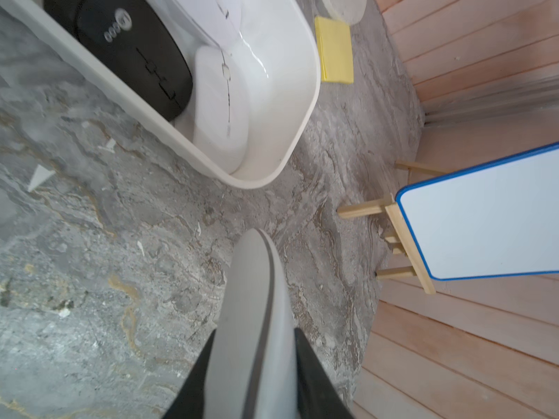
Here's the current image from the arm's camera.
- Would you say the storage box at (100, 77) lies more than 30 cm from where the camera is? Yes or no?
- No
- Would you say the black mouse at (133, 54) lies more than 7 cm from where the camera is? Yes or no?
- Yes
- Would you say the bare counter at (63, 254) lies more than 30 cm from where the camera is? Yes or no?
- No
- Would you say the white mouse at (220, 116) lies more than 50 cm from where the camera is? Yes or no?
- No
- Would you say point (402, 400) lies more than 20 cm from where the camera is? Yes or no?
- Yes
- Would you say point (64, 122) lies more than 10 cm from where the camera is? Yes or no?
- Yes
